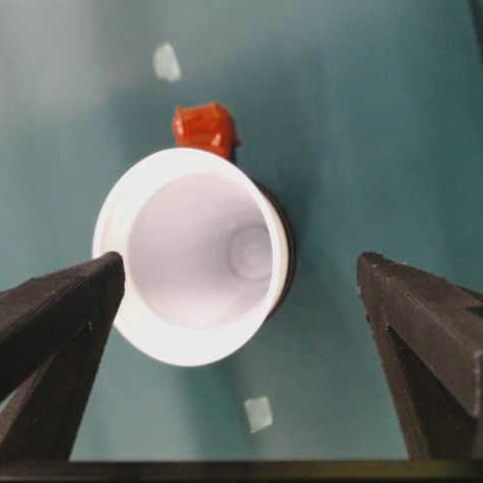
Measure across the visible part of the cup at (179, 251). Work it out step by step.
Physical span ≈ 7.7 cm
Opposite edges: (109, 195), (264, 320)
Span in pixels = √((264 − 109)² + (320 − 195)²) = 199 px
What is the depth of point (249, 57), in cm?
31.9
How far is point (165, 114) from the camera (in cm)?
32.3
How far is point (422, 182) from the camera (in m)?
0.32
